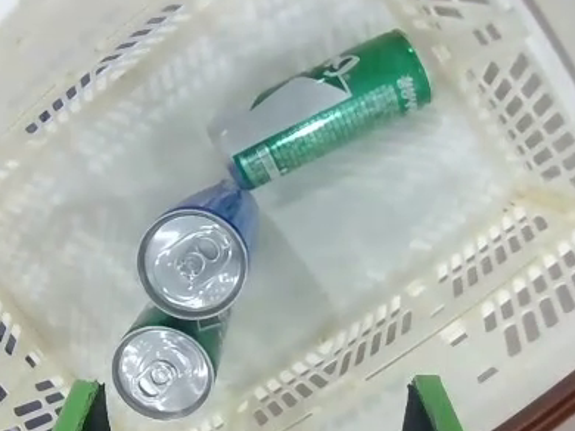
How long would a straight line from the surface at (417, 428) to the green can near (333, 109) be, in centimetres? Just about 21.6 centimetres.
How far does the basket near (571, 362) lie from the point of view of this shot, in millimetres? Looks like 191 millimetres.
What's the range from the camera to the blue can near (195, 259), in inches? The camera is 9.3 inches from the blue can near (195, 259).
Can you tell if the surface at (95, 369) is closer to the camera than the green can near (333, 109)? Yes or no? no
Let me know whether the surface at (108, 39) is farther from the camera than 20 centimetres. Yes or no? yes
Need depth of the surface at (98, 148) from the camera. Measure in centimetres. Its depth is about 35.6 centimetres.
